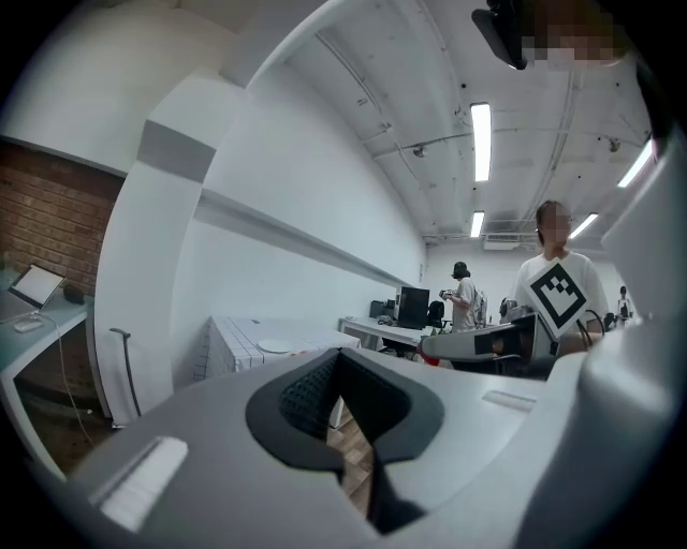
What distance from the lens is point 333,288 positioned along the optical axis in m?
1.561

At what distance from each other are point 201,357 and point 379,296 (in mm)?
2187

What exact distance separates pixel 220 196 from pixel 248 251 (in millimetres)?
358

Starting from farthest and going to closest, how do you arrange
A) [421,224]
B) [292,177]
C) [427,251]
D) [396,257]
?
[427,251]
[421,224]
[396,257]
[292,177]

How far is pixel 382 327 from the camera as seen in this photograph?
158.7 cm

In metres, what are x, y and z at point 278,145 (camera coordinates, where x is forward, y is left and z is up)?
(0.839, 0.413, 0.823)

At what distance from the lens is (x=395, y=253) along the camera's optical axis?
2445 millimetres

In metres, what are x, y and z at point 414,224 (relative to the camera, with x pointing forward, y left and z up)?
(3.302, -1.571, 1.068)

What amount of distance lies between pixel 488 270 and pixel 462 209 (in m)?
2.279

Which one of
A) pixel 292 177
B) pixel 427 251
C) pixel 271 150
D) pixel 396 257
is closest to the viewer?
pixel 271 150

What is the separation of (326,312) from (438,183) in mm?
2727

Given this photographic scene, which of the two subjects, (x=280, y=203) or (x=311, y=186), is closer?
(x=280, y=203)

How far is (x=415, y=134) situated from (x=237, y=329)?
2459mm

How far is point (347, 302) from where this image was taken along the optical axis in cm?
177.0

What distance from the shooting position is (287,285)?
3.797 ft

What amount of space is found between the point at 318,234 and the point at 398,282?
2.174m

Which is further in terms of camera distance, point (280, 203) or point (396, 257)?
point (396, 257)

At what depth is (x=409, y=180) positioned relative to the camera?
2.227 m

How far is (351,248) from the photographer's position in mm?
1541

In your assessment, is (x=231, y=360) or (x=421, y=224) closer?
(x=231, y=360)

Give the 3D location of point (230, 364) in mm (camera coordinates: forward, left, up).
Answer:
(481, 416, -336)

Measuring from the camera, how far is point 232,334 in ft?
2.106

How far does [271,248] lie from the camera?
3.365 feet
